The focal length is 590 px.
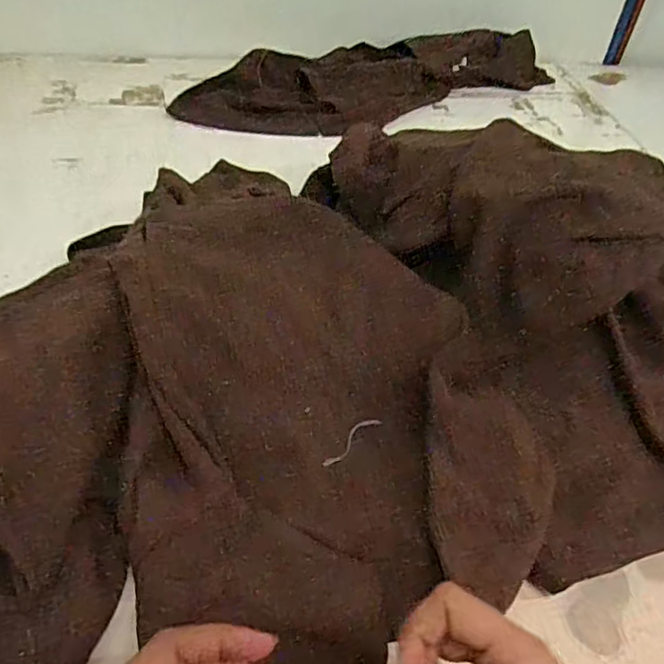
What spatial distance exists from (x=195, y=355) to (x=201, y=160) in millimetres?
420

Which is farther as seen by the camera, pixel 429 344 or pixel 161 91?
pixel 161 91

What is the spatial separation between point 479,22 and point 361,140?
24.21 inches

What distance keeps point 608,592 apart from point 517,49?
0.875 metres

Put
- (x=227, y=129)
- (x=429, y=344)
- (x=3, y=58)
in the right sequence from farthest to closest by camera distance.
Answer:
(x=3, y=58) → (x=227, y=129) → (x=429, y=344)

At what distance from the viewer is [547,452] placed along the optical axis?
462mm

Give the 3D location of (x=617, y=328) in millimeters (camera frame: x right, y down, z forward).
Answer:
(250, -3, 521)

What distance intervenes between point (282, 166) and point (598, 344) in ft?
1.487

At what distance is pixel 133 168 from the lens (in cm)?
76.9

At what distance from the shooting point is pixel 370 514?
0.415 meters

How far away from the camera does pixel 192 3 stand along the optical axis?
3.300 ft

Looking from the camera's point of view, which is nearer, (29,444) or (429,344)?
(29,444)

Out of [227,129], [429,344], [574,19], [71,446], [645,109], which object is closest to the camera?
[71,446]

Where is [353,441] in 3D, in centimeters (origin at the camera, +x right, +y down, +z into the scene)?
(1.7, 8.3, 45.0)

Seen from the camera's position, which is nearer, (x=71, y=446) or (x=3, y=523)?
(x=3, y=523)

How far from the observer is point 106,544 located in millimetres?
395

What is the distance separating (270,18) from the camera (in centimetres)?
104.9

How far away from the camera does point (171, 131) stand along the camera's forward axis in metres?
0.829

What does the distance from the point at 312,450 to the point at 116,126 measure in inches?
24.29

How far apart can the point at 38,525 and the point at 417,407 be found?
278 mm

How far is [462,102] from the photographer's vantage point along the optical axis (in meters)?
0.961

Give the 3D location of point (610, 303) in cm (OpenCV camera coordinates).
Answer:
(24.6, -2.5, 52.5)

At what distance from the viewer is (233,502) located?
399mm
